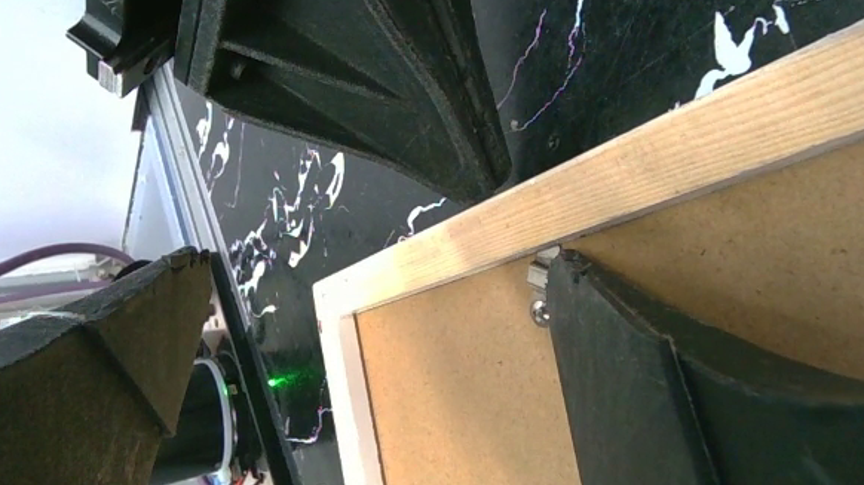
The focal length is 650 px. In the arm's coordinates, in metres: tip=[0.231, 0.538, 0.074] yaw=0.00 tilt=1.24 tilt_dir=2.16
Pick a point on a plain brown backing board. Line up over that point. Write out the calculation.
Plain brown backing board: pixel (852, 260)
Spot straight below the gripper: (478, 255)
Offset right in the picture: about 0.081 m
Offset up in the picture: about 0.004 m
Picture right, in the arm's axes = (cos(yaw), sin(yaw)) = (cos(0.00), sin(0.00)) = (1.000, 0.000)
Picture up, in the arm's axes = (-sin(yaw), cos(yaw)) = (0.000, 1.000)
Move = offset right * picture right + offset up * picture up = 0.081 * (1.000, 0.000) + 0.004 * (0.000, 1.000) = (0.081, 0.004) m
Target = tip + move = (0.231, 0.538) + (0.081, 0.004) = (0.312, 0.542) m
Distance to move = sqrt(0.081^2 + 0.004^2) = 0.081 m
Lined up before the move (within 0.02 m)? 0.081 >= 0.02, so no
